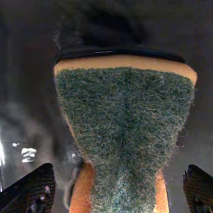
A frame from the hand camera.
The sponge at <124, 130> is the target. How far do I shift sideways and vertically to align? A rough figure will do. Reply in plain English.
The end effector points straight at the sponge at <124, 130> after shifting 0 inches to the right and 1 inch up.
